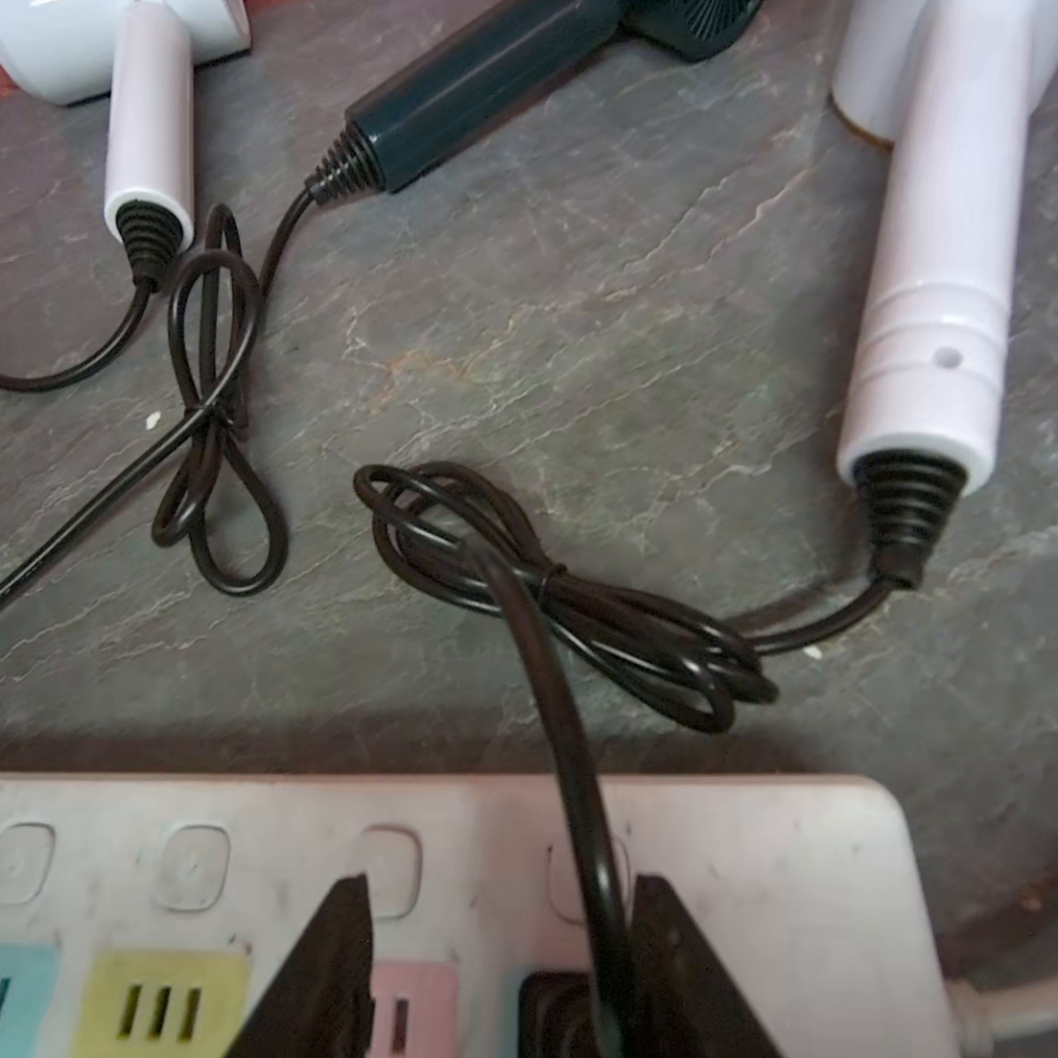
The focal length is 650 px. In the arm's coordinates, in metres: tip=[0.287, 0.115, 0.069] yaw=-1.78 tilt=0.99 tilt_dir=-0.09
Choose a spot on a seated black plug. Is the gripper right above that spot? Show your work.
Seated black plug: at (554, 1035)
Spot straight below the gripper: (533, 926)
Offset right in the picture ≈ 0.005 m
Offset up in the picture ≈ -0.016 m
Picture right, in the arm's axes = (cos(yaw), sin(yaw)) = (cos(-1.78), sin(-1.78)) = (-0.208, -0.978)
Picture up, in the arm's axes = (-sin(yaw), cos(yaw)) = (0.978, -0.208)
Move = offset right * picture right + offset up * picture up = 0.005 * (-0.208, -0.978) + (-0.016) * (0.978, -0.208) = (-0.017, -0.002) m
Goal = tip + move = (0.287, 0.115) + (-0.017, -0.002) = (0.270, 0.113) m
Distance to move = sqrt((-0.017)^2 + (-0.002)^2) = 0.017 m
Lined up (within 0.02 m)? 0.017 < 0.02, so yes
